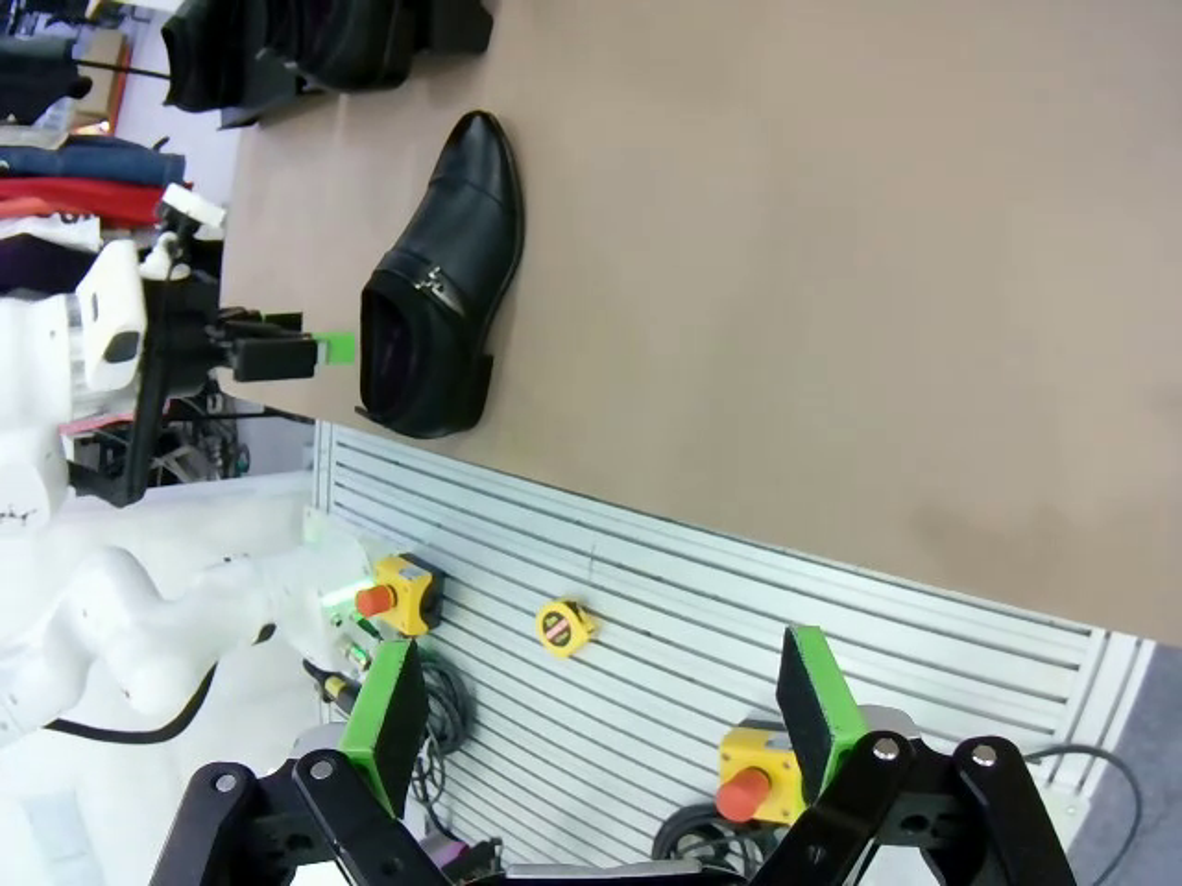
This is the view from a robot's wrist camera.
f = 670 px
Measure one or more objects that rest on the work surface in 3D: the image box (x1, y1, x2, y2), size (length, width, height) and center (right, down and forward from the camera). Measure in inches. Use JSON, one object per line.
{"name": "black leather shoe", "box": [358, 111, 525, 439], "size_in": [10.3, 3.3, 3.6], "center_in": [-4.4, -5.4, 20.3]}

